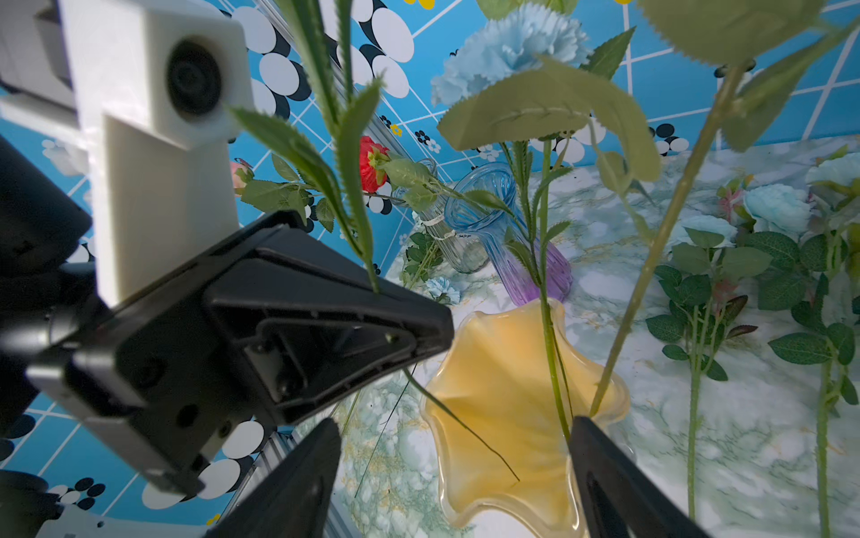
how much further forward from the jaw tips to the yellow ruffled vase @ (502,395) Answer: The remaining forward travel before the fingers are even with the yellow ruffled vase @ (502,395) is 128 mm.
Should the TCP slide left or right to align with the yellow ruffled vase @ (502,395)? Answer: Relative to my fingers, the yellow ruffled vase @ (502,395) is on my right.
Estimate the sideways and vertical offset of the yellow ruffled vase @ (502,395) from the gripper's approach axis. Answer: The alignment correction needed for the yellow ruffled vase @ (502,395) in the tool frame is 48 mm to the right and 130 mm down.
